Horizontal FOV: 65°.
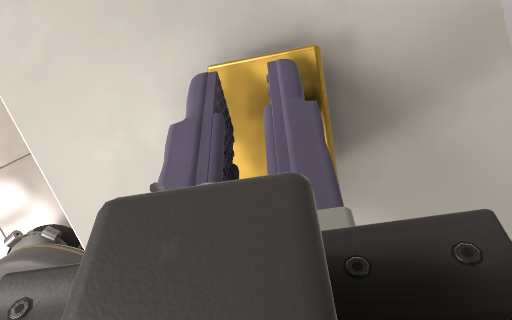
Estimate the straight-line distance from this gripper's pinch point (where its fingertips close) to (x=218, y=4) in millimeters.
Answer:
73

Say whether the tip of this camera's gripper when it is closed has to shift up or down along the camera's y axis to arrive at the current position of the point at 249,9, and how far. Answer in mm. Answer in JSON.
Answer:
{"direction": "up", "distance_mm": 51}

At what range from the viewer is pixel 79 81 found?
21.6 centimetres

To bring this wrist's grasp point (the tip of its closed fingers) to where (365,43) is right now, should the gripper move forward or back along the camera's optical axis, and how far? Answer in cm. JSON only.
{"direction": "forward", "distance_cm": 4.5}

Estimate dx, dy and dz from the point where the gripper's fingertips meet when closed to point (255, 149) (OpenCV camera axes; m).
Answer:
(0.002, 0.020, 0.017)

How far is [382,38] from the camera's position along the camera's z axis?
0.201m

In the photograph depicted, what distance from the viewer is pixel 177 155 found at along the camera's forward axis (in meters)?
0.115

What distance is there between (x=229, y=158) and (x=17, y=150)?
106.2 centimetres

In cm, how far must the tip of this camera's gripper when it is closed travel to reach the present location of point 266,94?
1.2

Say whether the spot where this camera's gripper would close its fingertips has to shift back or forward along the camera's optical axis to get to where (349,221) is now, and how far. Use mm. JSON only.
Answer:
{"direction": "back", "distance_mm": 71}

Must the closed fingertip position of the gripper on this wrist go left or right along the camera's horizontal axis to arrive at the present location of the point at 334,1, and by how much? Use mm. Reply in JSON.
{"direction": "right", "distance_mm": 41}

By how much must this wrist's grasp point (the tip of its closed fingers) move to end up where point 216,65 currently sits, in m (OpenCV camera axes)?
(-0.014, -0.016, 0.015)

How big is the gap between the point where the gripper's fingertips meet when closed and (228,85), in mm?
18

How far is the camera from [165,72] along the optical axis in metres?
0.212

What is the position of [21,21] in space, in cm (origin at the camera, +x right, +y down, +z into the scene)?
(-12.3, -7.2, 21.2)

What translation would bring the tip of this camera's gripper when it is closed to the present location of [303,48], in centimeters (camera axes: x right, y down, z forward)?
(2.1, -1.9, 0.1)

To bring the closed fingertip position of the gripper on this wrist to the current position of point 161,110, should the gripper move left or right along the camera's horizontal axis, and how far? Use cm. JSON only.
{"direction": "left", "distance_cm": 4.8}

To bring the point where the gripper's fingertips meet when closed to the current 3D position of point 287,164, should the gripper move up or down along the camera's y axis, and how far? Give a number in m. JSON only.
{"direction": "down", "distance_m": 0.025}

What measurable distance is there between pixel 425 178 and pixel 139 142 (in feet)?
0.502

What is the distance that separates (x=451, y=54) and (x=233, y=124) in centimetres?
11.5
